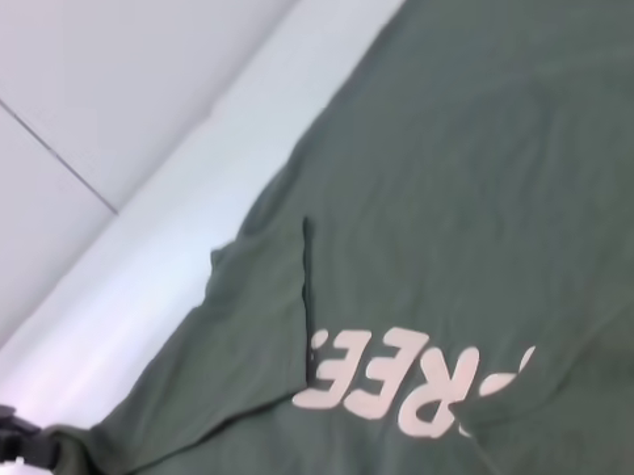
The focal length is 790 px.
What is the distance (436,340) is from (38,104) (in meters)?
0.640

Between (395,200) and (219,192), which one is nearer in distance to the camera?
(395,200)

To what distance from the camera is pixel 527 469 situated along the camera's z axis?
31.9cm

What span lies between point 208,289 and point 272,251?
0.061 meters

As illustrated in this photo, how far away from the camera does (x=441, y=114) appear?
0.583 meters

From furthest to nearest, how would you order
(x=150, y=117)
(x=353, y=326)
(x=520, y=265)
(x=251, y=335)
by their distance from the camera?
(x=150, y=117) → (x=251, y=335) → (x=353, y=326) → (x=520, y=265)

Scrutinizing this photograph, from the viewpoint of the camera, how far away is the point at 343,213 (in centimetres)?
57.4

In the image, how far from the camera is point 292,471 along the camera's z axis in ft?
1.342

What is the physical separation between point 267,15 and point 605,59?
2.074 ft

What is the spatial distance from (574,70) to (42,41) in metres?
0.611

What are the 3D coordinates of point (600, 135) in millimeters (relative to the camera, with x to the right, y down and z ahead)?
(156, -56, 443)

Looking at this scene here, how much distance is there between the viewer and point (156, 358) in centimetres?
59.2

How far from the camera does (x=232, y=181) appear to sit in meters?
0.766

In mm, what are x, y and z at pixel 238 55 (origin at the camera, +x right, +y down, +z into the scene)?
(-101, -233, 1028)

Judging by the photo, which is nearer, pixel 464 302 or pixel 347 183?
pixel 464 302

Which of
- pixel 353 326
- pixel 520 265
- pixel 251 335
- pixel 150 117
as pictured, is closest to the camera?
pixel 520 265

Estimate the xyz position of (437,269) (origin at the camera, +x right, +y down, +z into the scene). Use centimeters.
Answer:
(6.9, 1.8, 45.2)

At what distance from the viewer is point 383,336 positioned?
1.443 feet

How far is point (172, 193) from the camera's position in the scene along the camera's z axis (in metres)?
0.858

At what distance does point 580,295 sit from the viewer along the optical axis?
0.366 meters

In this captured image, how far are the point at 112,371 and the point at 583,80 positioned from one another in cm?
41.7

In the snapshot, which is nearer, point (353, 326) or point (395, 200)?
point (353, 326)

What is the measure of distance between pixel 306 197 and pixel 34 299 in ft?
1.387
